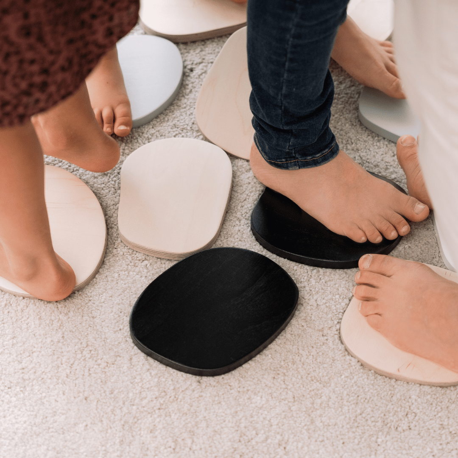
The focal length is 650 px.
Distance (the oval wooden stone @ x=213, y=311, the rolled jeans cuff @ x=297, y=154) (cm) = 20
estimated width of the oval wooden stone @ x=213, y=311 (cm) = 13
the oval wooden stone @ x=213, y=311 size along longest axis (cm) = 19
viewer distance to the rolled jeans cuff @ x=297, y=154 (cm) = 72
